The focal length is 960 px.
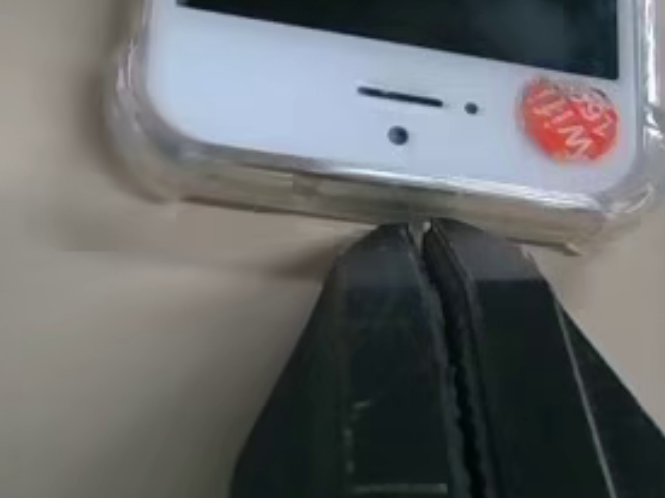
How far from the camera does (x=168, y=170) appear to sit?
0.313 ft

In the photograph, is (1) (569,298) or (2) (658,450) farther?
(1) (569,298)

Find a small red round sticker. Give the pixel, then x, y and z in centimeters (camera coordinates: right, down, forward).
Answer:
(569, 117), at (2.6, -1.5, 10.5)

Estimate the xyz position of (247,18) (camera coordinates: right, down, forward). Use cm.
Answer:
(-0.9, -2.5, 10.0)

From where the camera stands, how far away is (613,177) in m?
0.105

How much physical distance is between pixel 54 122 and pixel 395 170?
0.116ft

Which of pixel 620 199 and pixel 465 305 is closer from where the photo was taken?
pixel 465 305

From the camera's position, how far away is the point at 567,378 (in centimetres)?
6.9

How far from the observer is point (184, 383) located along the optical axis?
90 millimetres

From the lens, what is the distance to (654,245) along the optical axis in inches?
4.10

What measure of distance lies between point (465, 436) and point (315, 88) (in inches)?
1.83

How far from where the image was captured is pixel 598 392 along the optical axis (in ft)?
0.228

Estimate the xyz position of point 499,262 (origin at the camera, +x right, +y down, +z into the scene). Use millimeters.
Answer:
(16, 1, 90)

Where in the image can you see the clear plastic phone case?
[139, 126]

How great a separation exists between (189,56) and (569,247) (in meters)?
0.045

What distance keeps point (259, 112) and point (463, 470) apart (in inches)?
1.88

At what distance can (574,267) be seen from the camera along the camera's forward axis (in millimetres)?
102

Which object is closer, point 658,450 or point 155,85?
point 658,450

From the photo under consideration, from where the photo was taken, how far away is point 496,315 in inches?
3.06
